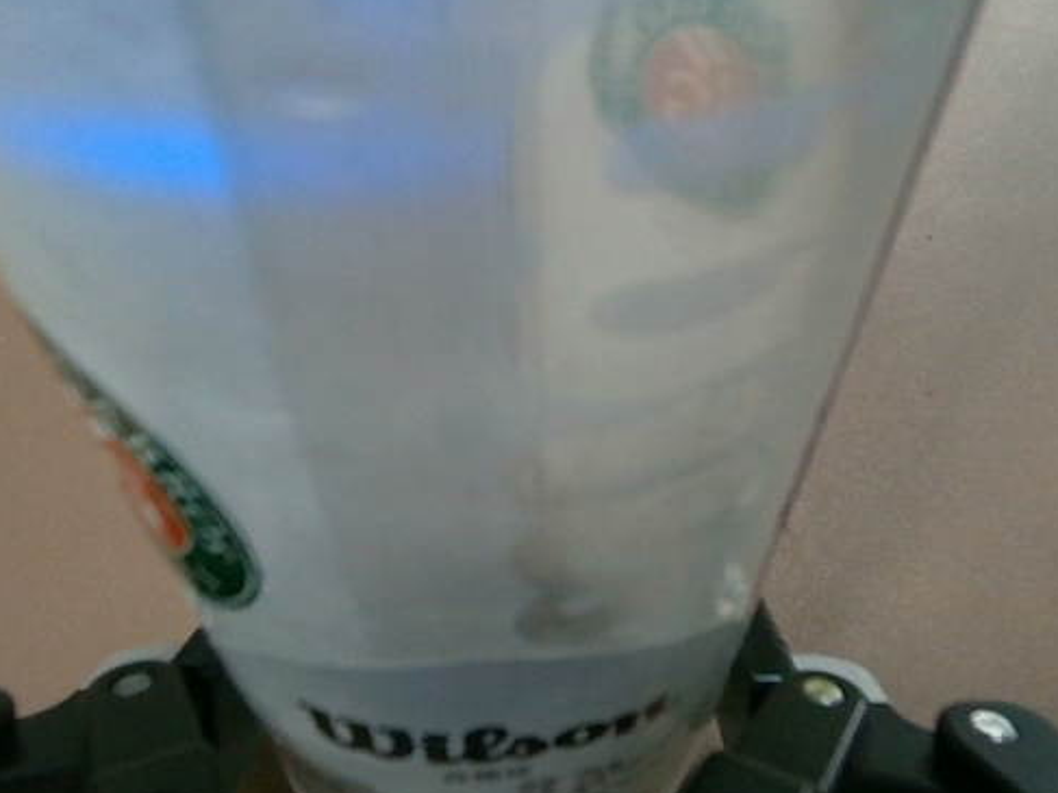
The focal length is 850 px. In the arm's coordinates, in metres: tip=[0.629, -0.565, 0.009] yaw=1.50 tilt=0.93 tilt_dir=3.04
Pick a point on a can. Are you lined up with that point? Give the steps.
Can: pixel (485, 324)
Spot straight below the gripper: (503, 629)
Error right in the picture ≈ 0.002 m
Error up in the picture ≈ -0.027 m (measured in the arm's xy plane; from this camera angle, the point appears above the landing spot)
Picture right, in the arm's axes = (cos(yaw), sin(yaw)) = (cos(1.50), sin(1.50)) = (0.071, 0.997)
Picture up, in the arm's axes = (-sin(yaw), cos(yaw)) = (-0.997, 0.071)
Move = error right · picture right + error up · picture up = 0.002 · (0.071, 0.997) + (-0.027) · (-0.997, 0.071) = (0.027, 0.000) m
Target = tip + move = (0.629, -0.565) + (0.027, 0.000) = (0.656, -0.565) m
Distance to move = √(0.027² + 0.000²) = 0.027 m
Lined up (within 0.02 m)? 0.027 ≥ 0.02, so no
